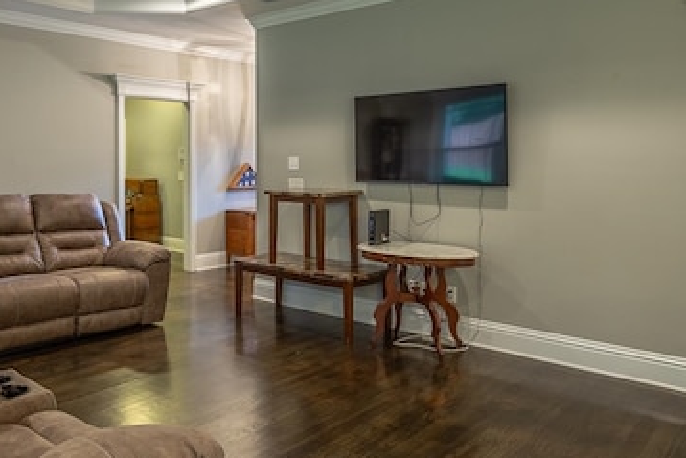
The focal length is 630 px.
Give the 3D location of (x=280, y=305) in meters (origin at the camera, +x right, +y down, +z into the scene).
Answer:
(-0.56, 0.65, 5.51)

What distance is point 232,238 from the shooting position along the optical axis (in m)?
7.52

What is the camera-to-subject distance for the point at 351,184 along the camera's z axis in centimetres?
522

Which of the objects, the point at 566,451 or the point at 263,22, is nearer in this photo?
the point at 566,451

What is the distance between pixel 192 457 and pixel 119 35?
18.3ft

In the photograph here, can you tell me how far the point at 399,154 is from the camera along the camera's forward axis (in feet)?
15.7

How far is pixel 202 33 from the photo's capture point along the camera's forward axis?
623 centimetres

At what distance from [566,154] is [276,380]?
7.54 feet

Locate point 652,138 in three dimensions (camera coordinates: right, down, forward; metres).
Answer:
(1.78, -0.54, 3.86)

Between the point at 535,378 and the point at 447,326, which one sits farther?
the point at 447,326

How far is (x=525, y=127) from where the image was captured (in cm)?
429

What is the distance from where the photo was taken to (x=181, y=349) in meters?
4.36

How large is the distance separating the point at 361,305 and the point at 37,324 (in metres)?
2.44

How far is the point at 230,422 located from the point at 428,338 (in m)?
1.93

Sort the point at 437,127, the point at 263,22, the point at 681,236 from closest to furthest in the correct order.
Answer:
the point at 681,236
the point at 437,127
the point at 263,22

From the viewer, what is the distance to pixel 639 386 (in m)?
3.94

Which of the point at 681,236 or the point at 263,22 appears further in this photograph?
the point at 263,22

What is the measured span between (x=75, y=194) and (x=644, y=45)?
4.44 meters

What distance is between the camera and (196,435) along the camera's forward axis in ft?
4.96

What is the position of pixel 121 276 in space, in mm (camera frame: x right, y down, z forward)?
(-1681, 360, 4656)

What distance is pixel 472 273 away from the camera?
15.1 ft

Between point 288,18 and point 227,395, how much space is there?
3332 millimetres

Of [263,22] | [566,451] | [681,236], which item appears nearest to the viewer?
[566,451]
